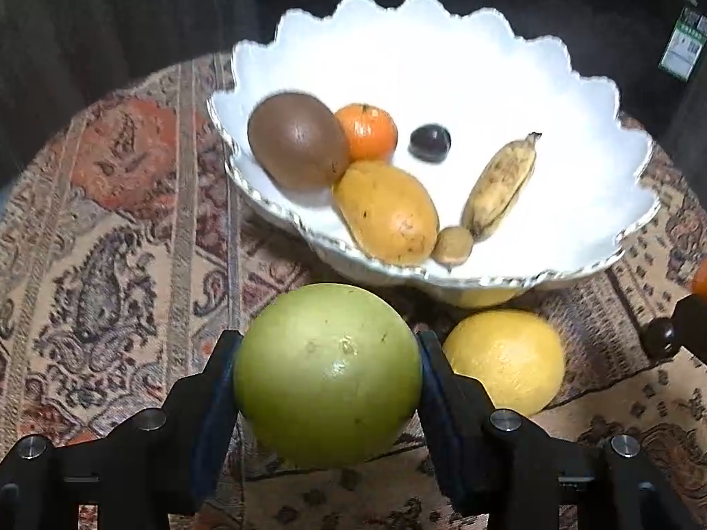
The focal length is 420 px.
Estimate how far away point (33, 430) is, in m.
0.165
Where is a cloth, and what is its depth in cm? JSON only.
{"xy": [128, 252], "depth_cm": 24.0}
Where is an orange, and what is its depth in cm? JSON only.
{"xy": [367, 125], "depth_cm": 25.4}
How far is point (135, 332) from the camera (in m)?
0.208
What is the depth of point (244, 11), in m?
0.566
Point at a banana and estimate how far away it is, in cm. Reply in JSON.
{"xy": [497, 190], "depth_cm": 23.4}
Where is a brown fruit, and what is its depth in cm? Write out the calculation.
Position in the image: (296, 137)
Edge pixels: (263, 100), (334, 183)
Apparent size = sqrt((334 - 263)^2 + (183 - 100)^2) = 109 px
True size ≈ 6.1 cm
Distance from the camera = focal length * true size / apparent size = 420 * 6.1 / 109 = 23.5 cm
